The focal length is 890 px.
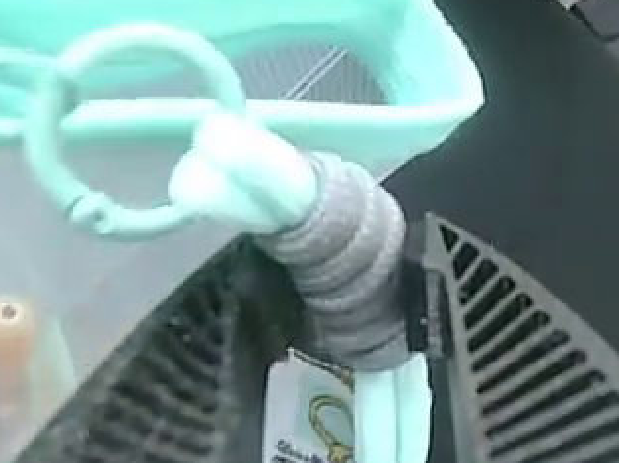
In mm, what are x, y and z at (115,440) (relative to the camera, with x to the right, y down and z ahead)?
(-18, 20, 93)

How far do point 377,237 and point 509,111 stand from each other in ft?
1.060

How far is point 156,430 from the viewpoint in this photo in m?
0.094

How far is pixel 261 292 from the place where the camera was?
4.69 inches

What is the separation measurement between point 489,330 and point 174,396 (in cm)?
3.6

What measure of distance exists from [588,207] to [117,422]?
35.6cm

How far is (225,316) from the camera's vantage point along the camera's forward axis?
0.112m

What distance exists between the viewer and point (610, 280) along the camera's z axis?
0.401m

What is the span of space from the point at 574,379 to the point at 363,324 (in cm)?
3.7

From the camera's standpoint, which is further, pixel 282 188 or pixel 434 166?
pixel 434 166

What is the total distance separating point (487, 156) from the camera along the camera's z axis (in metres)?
0.410

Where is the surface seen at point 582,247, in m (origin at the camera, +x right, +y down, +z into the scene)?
(0.125, 0.008, 0.404)

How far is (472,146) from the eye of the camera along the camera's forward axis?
409mm

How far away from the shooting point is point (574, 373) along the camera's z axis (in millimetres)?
96

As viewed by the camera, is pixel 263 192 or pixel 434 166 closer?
pixel 263 192

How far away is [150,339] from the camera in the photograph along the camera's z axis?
0.350 ft

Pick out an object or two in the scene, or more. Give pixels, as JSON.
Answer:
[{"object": "zipper pull cord", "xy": [349, 249]}]
